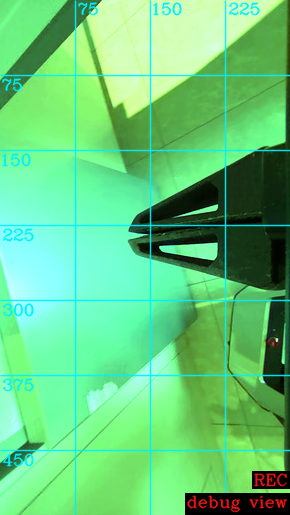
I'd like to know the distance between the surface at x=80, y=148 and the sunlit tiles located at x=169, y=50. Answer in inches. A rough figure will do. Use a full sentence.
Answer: The real-world distance between the surface at x=80, y=148 and the sunlit tiles located at x=169, y=50 is approximately 25 inches.
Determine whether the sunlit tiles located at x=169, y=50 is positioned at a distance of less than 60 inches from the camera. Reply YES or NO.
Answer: YES
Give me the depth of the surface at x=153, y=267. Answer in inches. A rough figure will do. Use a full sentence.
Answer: From where the picture was taken, the surface at x=153, y=267 is about 37 inches away.
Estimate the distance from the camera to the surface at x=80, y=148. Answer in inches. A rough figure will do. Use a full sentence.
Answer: Seen from the camera, the surface at x=80, y=148 lies at a depth of 34 inches.
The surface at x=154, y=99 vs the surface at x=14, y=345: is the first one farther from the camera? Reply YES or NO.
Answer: YES
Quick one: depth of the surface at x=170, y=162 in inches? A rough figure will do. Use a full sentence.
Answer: The z-distance from the camera to the surface at x=170, y=162 is 45 inches.
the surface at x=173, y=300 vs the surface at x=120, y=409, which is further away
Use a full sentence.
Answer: Ranking the surface at x=173, y=300 and the surface at x=120, y=409 by depth, the farther comes out as the surface at x=173, y=300.
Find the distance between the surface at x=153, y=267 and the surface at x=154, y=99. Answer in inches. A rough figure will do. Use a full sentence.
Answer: The distance separating the surface at x=153, y=267 and the surface at x=154, y=99 is roughly 30 inches.
